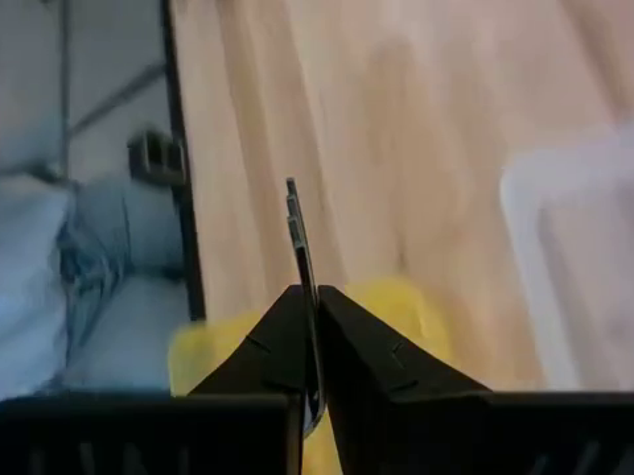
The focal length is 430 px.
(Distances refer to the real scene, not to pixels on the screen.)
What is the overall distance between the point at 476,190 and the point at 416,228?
0.141ft

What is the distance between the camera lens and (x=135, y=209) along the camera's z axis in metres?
0.704

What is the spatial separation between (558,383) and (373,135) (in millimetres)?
192

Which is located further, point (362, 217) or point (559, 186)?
point (362, 217)

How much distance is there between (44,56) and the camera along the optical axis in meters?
1.811

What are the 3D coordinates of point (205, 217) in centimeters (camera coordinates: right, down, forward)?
(-10.4, -1.9, 39.3)

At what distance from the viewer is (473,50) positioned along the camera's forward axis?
0.289m

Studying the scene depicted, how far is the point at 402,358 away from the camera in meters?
0.071

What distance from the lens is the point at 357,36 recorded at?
13.27 inches

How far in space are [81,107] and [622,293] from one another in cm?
220.9

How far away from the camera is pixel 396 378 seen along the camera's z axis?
0.212 feet

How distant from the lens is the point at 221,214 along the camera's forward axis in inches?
15.10

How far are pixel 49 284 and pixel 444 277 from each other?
1.855ft

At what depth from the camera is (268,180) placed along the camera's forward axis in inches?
14.22

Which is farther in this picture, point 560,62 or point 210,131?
point 210,131

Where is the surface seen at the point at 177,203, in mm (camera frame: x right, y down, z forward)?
(-138, -33, 414)

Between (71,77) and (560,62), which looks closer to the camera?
(560,62)
